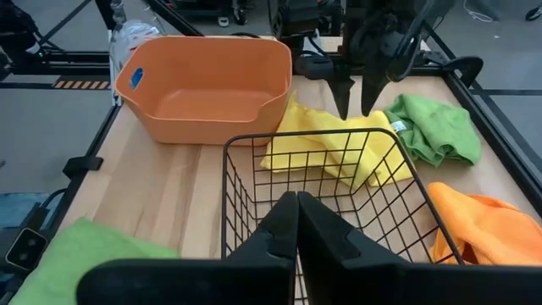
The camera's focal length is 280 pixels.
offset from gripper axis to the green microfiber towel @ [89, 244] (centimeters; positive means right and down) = -25, 18
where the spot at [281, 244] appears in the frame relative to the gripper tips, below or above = below
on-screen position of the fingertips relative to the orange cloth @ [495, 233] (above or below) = above
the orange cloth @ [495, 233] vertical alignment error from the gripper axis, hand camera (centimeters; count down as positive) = 18
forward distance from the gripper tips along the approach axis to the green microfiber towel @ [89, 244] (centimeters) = 19
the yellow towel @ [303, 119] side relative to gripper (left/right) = right
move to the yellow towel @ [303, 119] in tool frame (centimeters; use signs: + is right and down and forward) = 4, 6, 38
